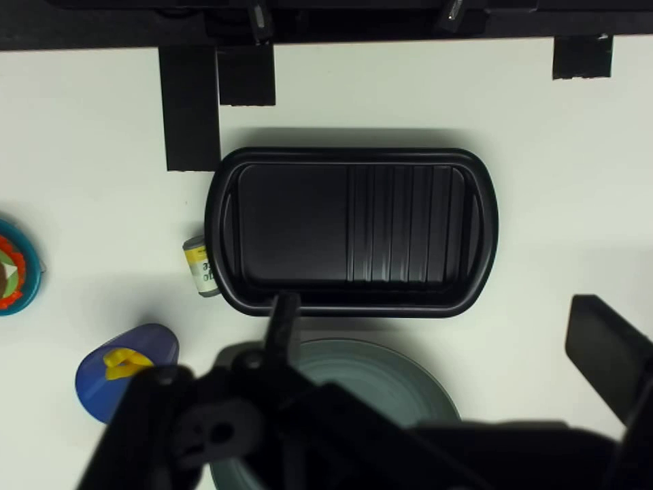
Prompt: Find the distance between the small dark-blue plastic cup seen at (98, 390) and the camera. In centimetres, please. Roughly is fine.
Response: approximately 44 cm

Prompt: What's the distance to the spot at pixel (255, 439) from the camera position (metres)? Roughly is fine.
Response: approximately 0.12 m

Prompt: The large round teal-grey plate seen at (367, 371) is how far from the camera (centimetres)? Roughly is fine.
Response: approximately 49 cm

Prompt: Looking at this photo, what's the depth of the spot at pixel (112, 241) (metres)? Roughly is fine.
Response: approximately 0.48 m

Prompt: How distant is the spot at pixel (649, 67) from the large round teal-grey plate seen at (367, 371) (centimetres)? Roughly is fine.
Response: approximately 37 cm

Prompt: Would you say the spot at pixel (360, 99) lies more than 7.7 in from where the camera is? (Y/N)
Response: Y

